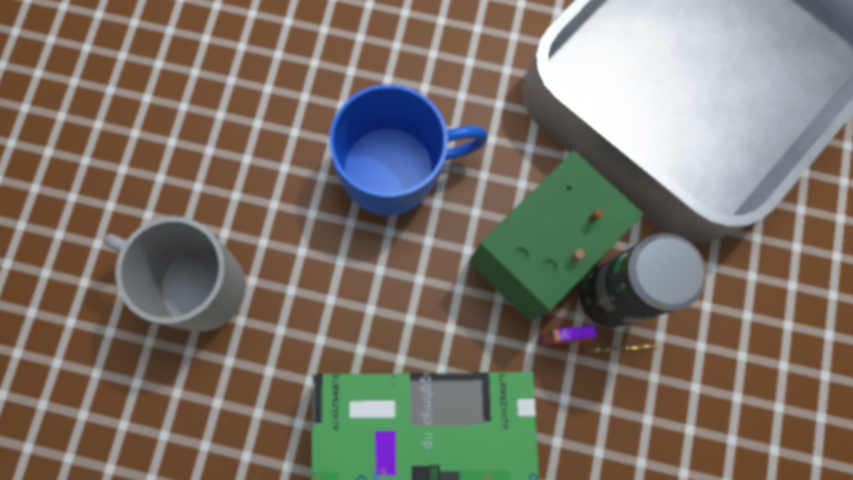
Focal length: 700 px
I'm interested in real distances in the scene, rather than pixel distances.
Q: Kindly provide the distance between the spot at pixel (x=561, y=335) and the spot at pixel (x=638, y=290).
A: around 8.9 cm
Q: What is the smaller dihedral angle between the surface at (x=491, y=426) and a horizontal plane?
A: around 0 deg
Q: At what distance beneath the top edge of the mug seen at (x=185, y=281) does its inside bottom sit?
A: around 9.0 cm
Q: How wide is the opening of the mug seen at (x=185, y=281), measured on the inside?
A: around 7.1 cm
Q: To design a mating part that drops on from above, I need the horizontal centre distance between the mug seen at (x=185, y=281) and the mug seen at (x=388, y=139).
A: around 19.1 cm
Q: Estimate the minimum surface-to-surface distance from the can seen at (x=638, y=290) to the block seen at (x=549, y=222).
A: around 0.7 cm
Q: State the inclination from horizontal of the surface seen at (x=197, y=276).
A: around 0 deg
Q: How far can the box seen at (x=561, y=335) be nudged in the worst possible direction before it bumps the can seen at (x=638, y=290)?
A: around 1.4 cm
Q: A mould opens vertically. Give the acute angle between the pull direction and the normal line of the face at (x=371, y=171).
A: around 0 deg
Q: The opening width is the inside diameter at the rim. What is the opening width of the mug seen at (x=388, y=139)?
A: around 8.7 cm
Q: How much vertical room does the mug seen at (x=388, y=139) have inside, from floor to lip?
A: around 7.7 cm
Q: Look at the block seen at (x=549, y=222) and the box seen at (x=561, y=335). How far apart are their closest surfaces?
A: around 1.4 cm
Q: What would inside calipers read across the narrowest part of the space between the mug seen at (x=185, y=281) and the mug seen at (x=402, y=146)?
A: around 10.5 cm
